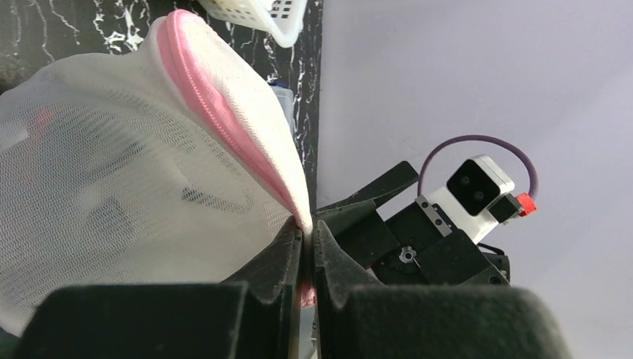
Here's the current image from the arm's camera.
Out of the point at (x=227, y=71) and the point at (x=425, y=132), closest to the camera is the point at (x=227, y=71).
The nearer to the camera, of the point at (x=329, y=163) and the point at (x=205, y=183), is the point at (x=205, y=183).
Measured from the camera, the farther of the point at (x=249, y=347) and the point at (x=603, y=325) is the point at (x=603, y=325).
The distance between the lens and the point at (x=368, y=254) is 0.299 m.
